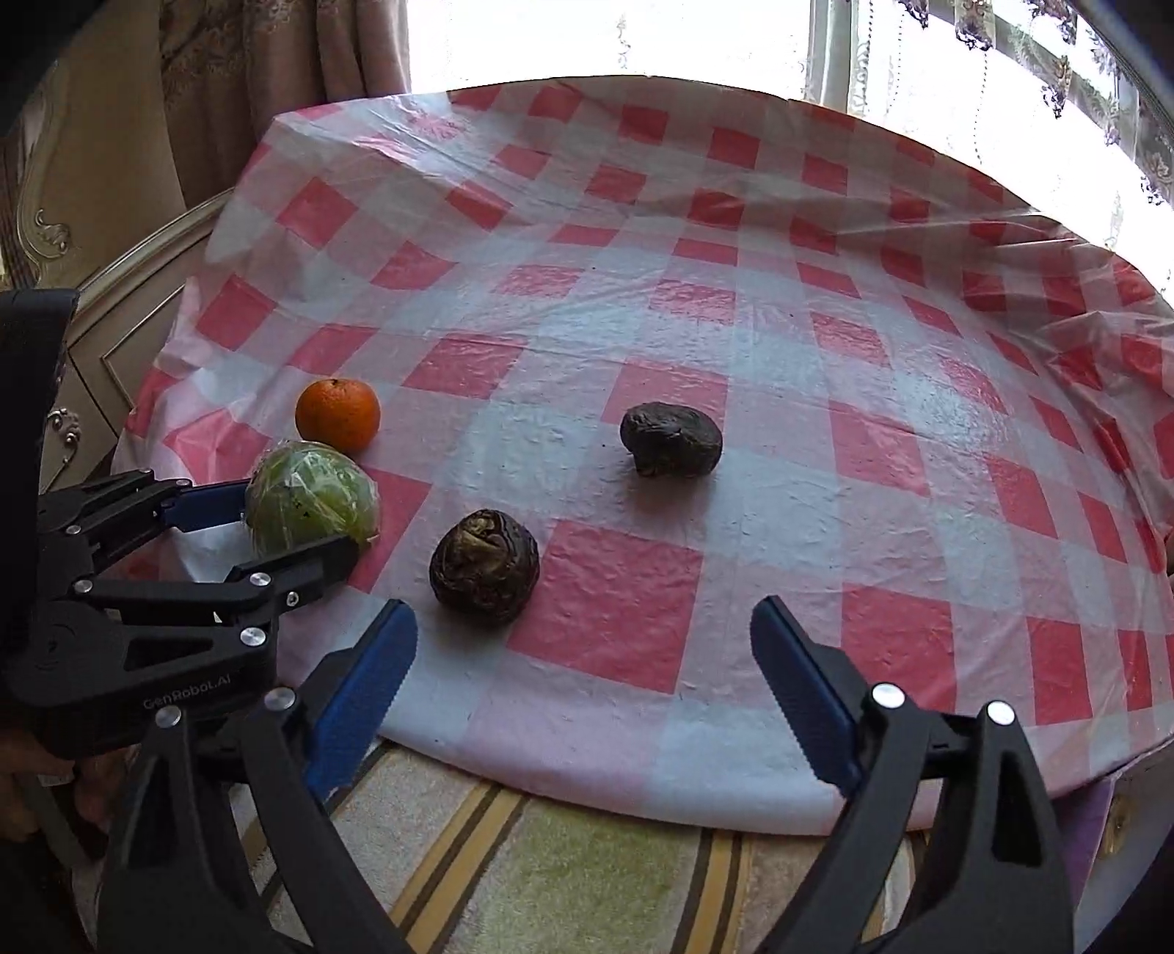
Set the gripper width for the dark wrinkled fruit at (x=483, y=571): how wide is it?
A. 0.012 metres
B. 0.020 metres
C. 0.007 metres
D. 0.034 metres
D
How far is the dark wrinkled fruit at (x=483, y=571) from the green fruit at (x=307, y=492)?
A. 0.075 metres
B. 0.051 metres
A
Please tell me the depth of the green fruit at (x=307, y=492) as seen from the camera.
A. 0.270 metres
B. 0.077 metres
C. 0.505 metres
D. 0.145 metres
D
